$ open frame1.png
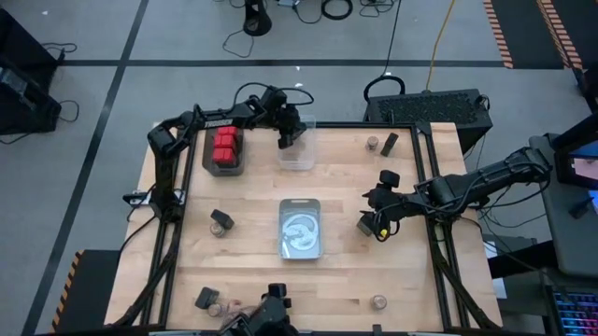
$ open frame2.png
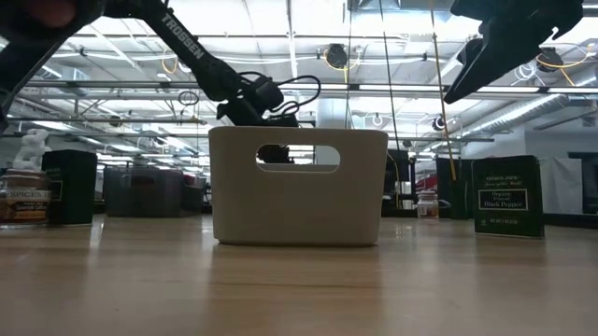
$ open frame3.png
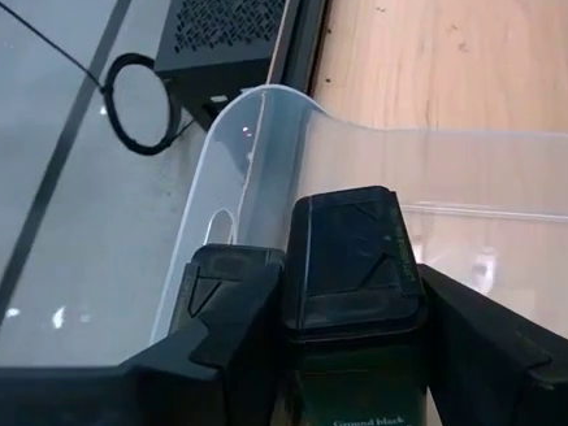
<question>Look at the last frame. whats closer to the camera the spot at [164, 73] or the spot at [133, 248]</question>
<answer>The spot at [164, 73] is closer to the camera.</answer>
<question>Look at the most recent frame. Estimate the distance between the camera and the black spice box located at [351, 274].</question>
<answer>Depth: 8.9 cm.</answer>
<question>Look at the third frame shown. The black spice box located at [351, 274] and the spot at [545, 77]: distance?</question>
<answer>Approximately 17.7 cm.</answer>
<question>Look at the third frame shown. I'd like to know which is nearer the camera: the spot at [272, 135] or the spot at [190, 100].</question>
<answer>Should be the spot at [272, 135].</answer>
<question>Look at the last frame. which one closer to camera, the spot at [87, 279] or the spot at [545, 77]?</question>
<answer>That would be the spot at [545, 77].</answer>
